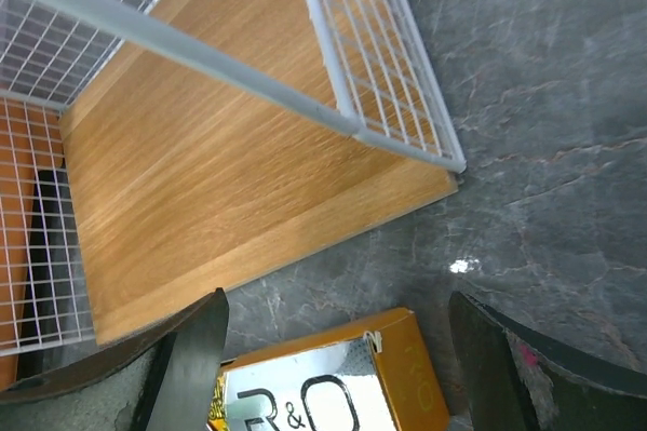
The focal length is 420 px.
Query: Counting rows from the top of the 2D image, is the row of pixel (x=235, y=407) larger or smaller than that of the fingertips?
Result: larger
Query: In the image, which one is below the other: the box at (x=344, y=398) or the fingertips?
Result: the box at (x=344, y=398)
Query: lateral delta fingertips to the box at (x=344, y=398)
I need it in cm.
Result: right: 0.2
